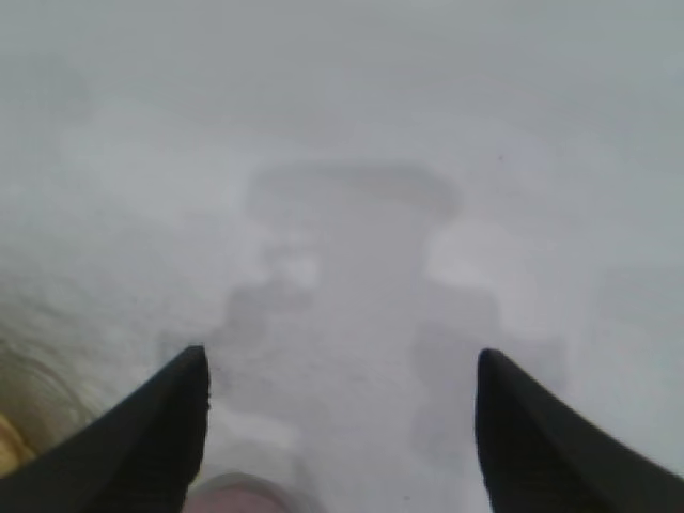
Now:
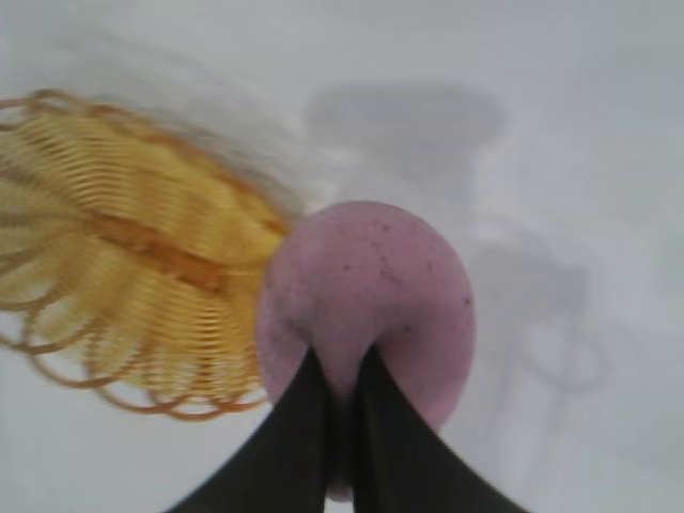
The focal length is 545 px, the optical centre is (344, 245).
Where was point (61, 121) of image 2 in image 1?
out of view
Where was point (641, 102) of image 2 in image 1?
[393, 243]
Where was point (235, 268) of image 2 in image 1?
out of view
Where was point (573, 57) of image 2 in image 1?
[320, 205]
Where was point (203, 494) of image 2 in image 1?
on the gripper
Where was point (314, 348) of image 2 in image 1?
moved
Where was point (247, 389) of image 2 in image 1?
out of view
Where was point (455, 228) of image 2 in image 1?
[229, 395]
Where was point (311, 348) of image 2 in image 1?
moved
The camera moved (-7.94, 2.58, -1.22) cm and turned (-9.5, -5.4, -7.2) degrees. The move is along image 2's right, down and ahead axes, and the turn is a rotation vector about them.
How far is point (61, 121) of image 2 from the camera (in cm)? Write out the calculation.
Match in image 1: out of view, so can't triangulate
Depth by eye ≈ 23.7 cm
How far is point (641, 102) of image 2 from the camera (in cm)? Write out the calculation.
Match in image 1: (393, 243)
Lens distortion: small
Corrected for the turn = (393, 243) rotated by (9.5, 5.4, 7.2) degrees = (452, 161)
Disparity in x = 452 - 641 = -189 px
Pixels from centre = 452 - 344 = 108 px
Depth = (focal length × move right - pixels from centre × move ahead) / disparity = (545 × (-7.94) - 108 × (-1.22)) / (-189) = (-4327.3 - (-131.76)) / (-189) = -4195.54 / (-189) = 22.2 cm
